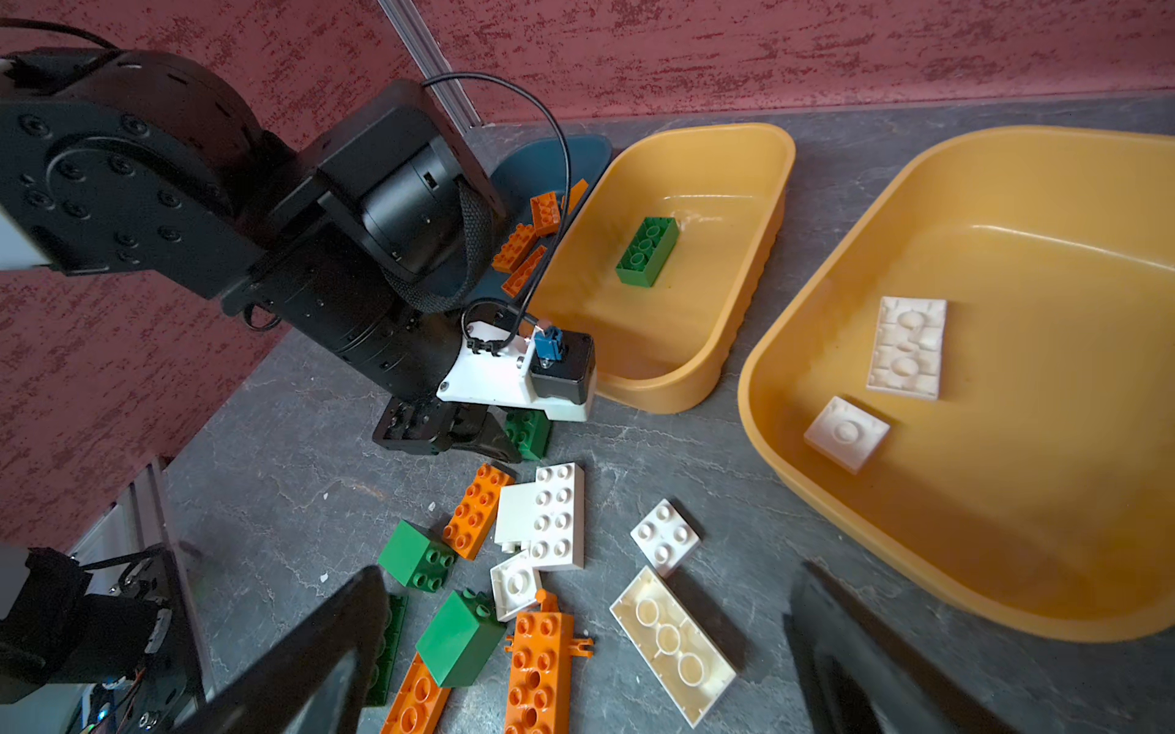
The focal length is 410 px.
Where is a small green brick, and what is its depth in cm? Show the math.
Position in the image: (418, 559)
Opposite edges: (388, 542), (445, 577)
Apparent span = sqrt((445 - 388)^2 + (577 - 542)^2) = 67 px
True span: about 5.0 cm
Distance from the camera = focal length * true span / apparent span = 410 * 5.0 / 67 = 30.6 cm
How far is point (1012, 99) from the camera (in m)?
0.332
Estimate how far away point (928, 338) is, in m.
0.242
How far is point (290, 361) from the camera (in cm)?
59.3
